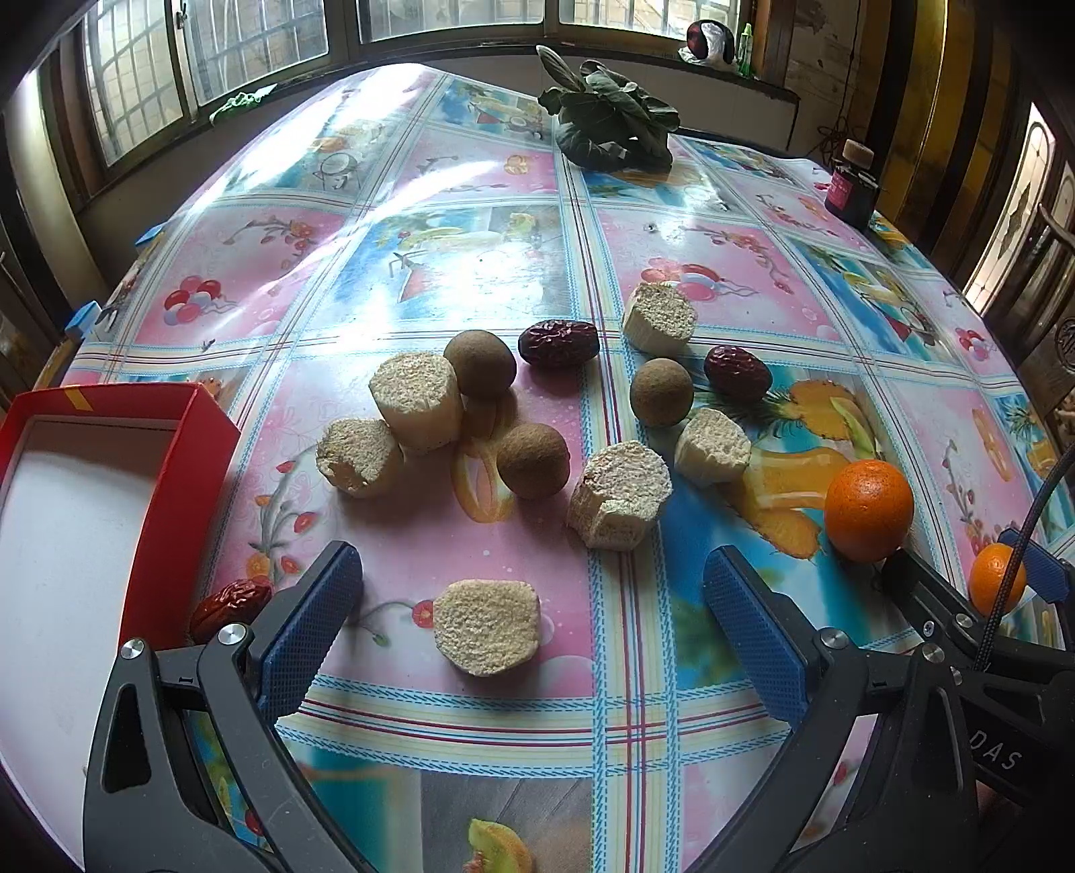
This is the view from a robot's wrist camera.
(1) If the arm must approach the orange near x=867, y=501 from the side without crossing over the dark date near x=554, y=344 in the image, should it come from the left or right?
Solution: right
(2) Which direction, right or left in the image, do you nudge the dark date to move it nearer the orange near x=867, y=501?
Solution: right
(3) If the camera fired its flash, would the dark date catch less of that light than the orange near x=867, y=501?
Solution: yes
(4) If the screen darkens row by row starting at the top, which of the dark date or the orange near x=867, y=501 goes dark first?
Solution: the dark date
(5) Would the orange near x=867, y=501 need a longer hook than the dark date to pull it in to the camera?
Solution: no
